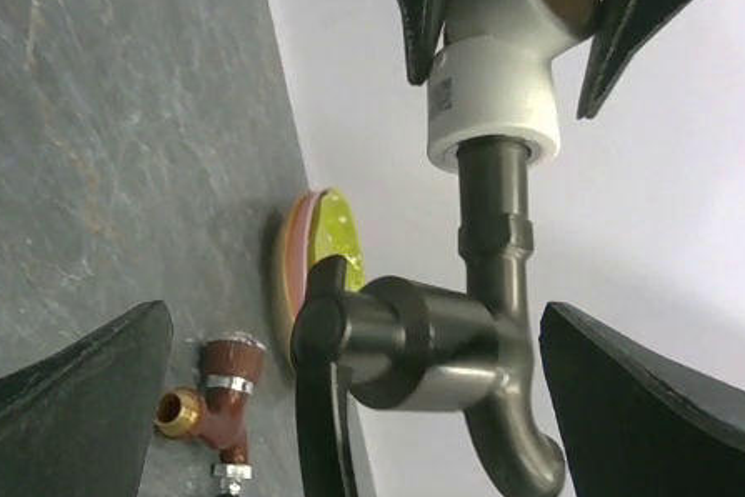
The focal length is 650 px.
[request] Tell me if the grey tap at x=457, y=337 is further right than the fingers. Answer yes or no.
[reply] yes
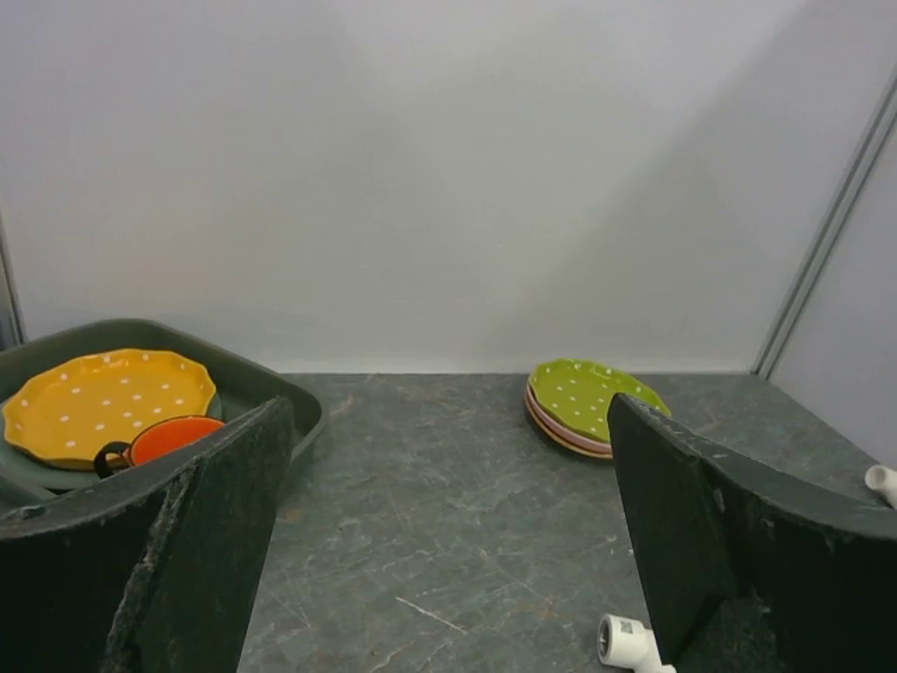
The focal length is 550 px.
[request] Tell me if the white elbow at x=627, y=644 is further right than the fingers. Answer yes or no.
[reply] yes
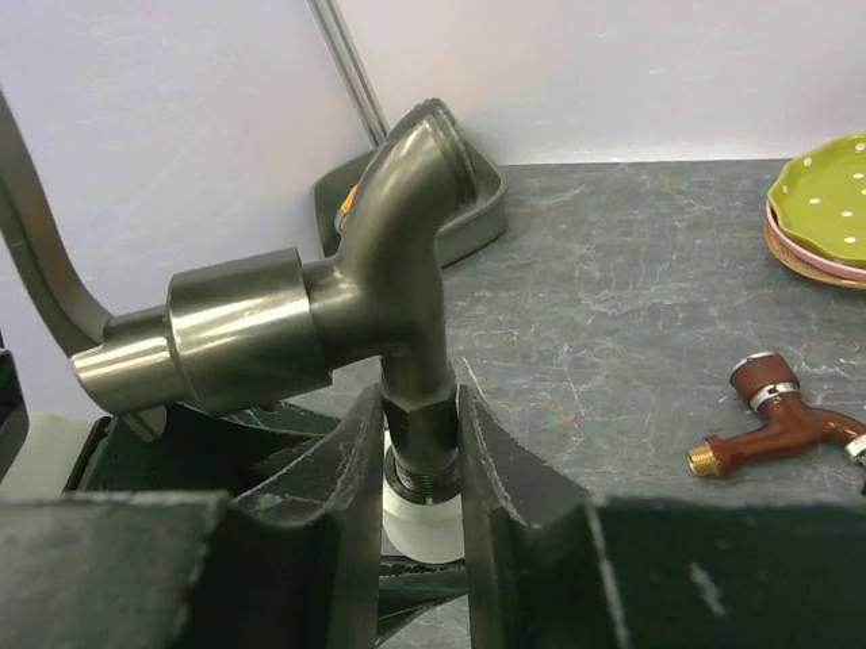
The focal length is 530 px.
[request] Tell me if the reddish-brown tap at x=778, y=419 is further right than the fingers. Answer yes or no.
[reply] yes
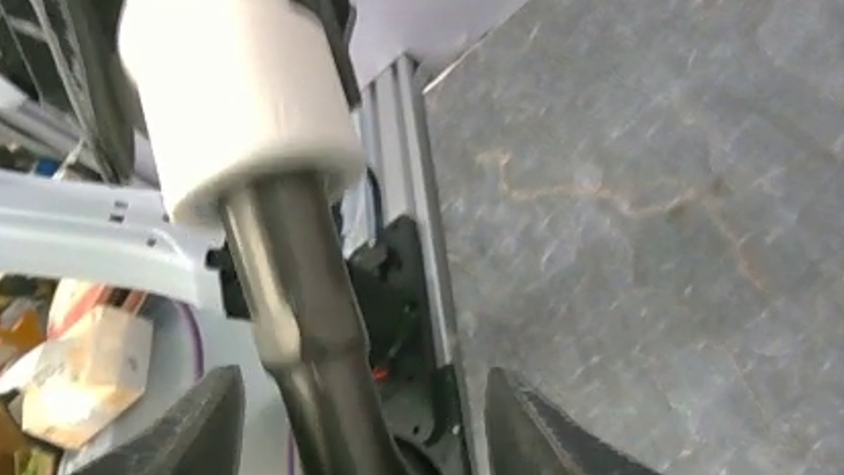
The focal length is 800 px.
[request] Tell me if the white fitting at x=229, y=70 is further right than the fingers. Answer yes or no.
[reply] no
